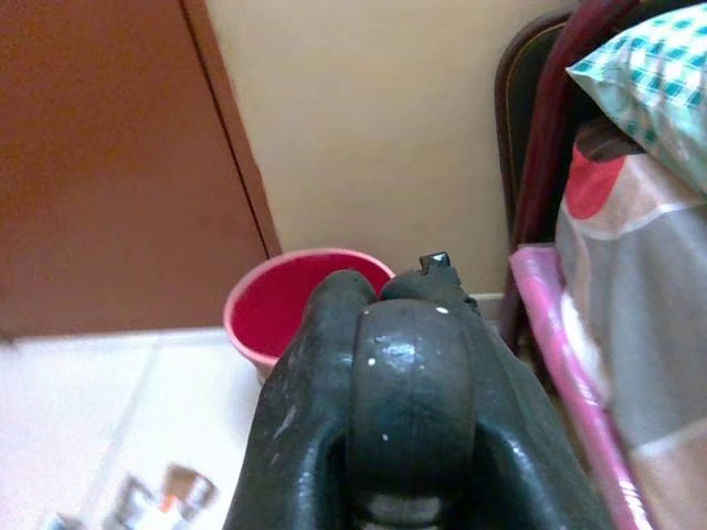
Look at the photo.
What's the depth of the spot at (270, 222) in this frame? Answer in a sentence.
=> From the look of it, the spot at (270, 222) is 0.879 m from the camera.
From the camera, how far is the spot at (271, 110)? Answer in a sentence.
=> In this image, the depth of the spot at (271, 110) is roughly 0.738 m.
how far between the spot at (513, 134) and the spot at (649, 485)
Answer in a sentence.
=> The spot at (513, 134) and the spot at (649, 485) are 0.480 m apart.
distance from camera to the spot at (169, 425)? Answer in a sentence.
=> From the lens, the spot at (169, 425) is about 0.916 m away.
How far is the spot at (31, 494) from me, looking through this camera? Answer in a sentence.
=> The picture puts the spot at (31, 494) at a depth of 0.859 m.
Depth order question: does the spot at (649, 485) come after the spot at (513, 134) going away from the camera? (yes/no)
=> no
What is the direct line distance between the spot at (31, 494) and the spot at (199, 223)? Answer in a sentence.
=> The vector from the spot at (31, 494) to the spot at (199, 223) has a length of 0.595 m.
